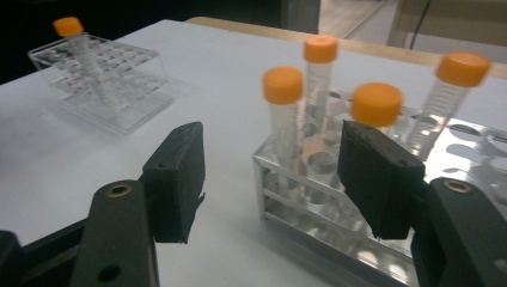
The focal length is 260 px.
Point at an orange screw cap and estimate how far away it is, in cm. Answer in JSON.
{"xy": [377, 98], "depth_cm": 10.9}
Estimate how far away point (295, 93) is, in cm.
13.0
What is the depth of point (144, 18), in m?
0.926
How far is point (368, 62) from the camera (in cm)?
39.9
